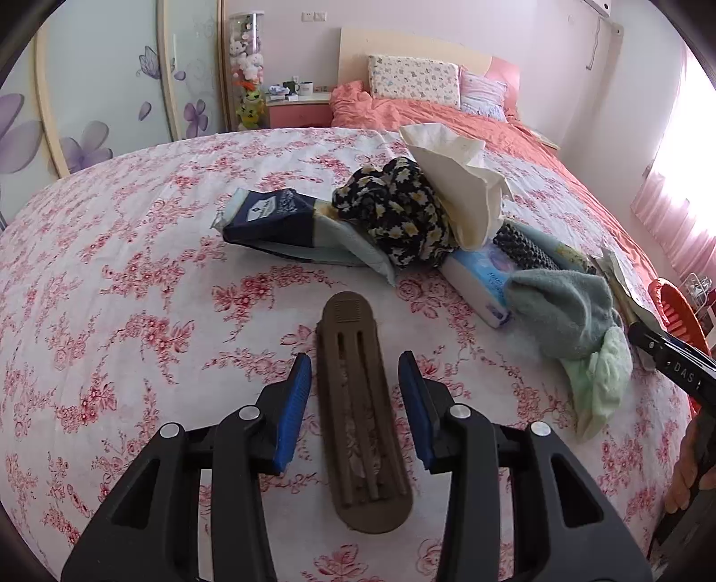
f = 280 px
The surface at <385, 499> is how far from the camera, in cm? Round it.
I'd say 8 cm.
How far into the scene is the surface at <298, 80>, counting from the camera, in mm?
It's about 1595 mm away.
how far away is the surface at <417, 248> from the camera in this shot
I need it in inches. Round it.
6 in or so.
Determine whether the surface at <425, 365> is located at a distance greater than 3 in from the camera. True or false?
True.
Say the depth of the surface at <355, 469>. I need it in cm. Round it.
Depth: 9 cm.
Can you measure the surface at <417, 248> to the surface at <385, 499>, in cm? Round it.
Best guess: 12 cm.
